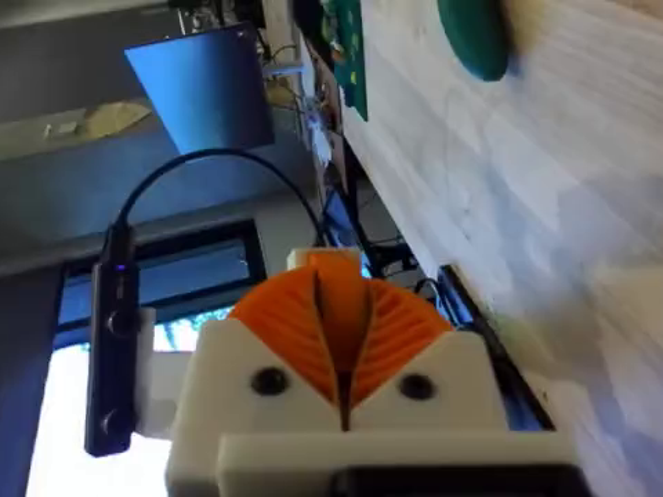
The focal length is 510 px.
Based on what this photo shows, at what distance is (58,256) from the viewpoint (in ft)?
11.550

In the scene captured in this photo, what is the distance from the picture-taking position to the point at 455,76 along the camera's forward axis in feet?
1.323

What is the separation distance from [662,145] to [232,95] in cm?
155.4

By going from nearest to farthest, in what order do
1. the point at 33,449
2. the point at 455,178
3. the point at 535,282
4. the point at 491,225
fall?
the point at 535,282 < the point at 491,225 < the point at 455,178 < the point at 33,449

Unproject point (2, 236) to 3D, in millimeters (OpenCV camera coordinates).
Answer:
(-2161, -78, 3320)

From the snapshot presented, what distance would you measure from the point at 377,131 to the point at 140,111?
2.931 meters

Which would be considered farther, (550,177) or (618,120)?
(550,177)

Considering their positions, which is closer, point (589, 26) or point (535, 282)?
point (589, 26)

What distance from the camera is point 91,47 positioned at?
372.2 cm

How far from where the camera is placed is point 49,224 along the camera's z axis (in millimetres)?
3355

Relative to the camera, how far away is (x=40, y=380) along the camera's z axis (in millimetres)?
2881

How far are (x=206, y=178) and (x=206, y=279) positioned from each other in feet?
2.377

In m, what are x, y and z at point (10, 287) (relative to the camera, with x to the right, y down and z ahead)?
(-2.095, 0.256, 3.305)

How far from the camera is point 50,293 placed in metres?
3.300

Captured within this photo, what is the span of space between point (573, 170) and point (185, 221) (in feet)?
12.354

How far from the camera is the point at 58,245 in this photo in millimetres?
3479

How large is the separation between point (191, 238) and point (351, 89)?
332.2cm

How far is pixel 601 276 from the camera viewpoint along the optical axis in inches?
11.06

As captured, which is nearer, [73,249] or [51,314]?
[51,314]

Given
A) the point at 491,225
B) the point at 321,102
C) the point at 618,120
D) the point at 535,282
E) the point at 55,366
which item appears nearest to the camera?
the point at 618,120

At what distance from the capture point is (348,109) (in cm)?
82.3

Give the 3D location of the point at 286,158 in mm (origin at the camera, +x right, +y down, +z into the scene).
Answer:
(-310, -628, 3487)

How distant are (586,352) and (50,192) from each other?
3.496 metres
